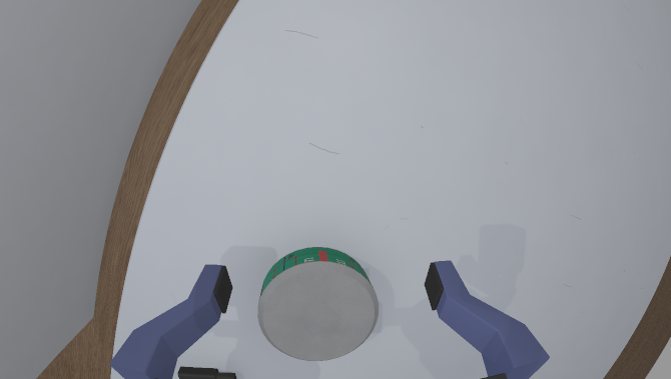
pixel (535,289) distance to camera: 26 centimeters
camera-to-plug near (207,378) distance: 22 centimeters
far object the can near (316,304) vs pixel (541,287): Pixel (541,287)
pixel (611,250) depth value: 27 centimeters
